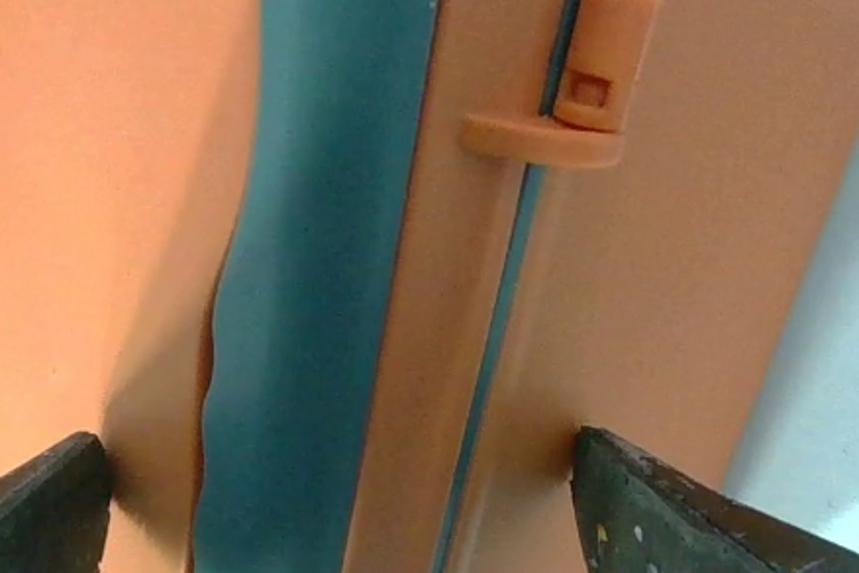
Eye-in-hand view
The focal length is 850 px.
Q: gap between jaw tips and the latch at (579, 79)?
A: About 73 mm.
